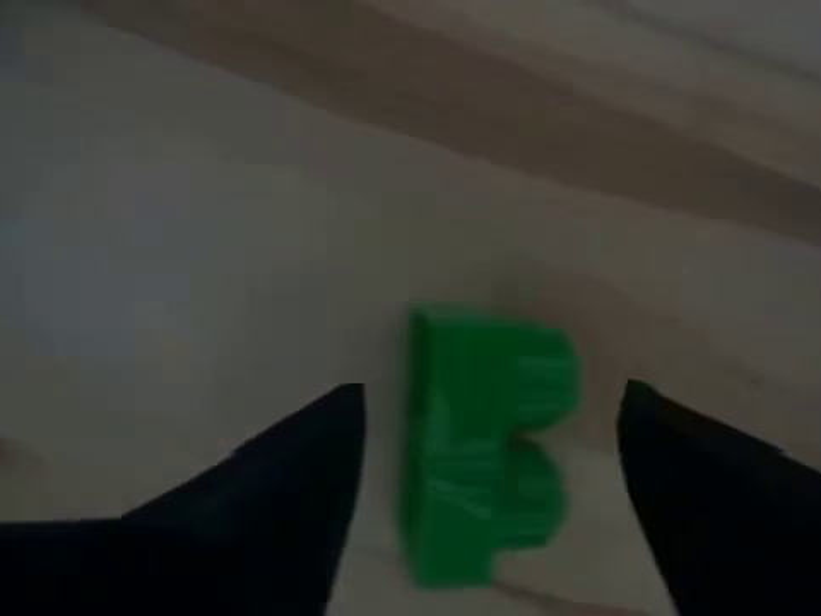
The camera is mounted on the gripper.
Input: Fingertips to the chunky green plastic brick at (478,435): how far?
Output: 1.6 centimeters
